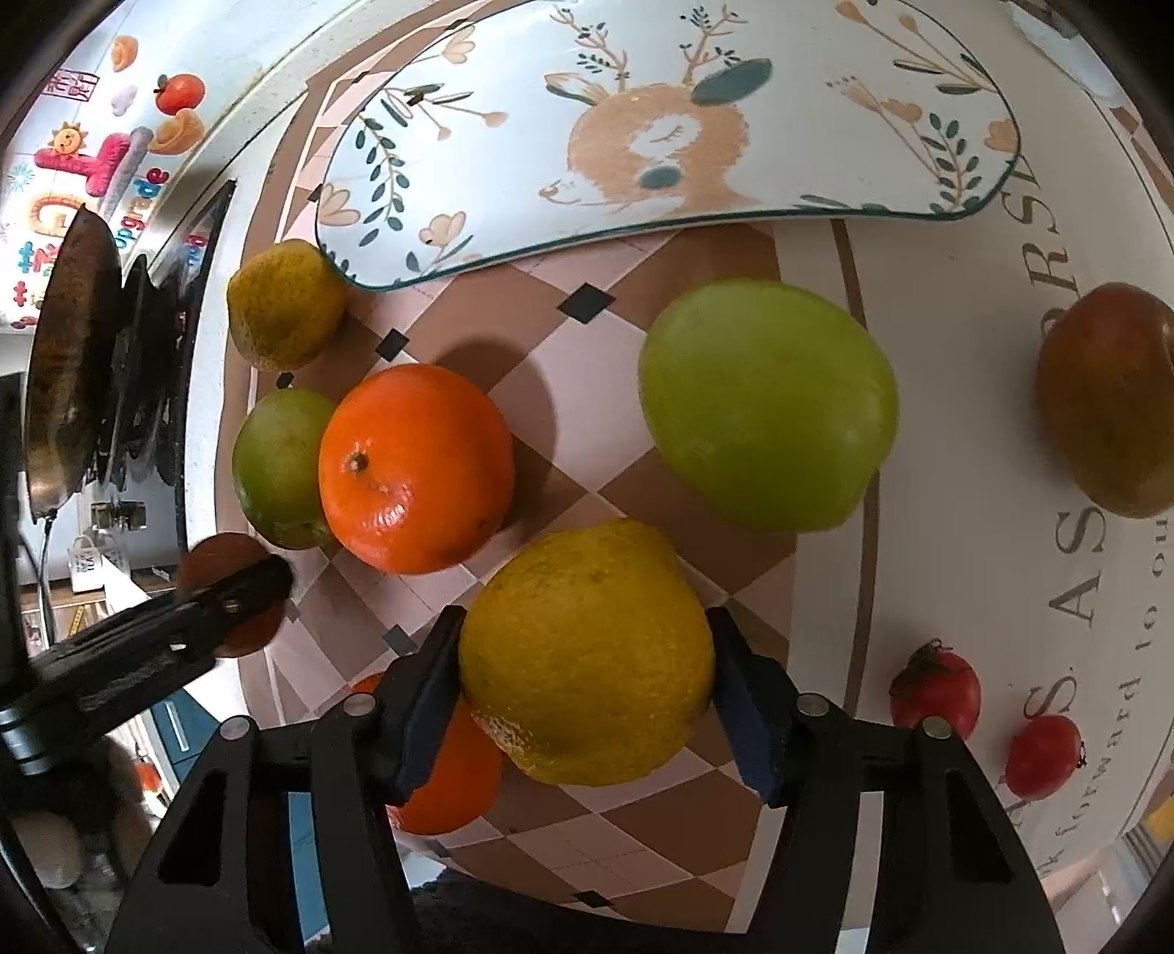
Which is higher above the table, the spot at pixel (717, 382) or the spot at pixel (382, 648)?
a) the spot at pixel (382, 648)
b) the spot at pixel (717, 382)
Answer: b
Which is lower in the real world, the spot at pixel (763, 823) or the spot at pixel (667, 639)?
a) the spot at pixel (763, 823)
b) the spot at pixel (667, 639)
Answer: a
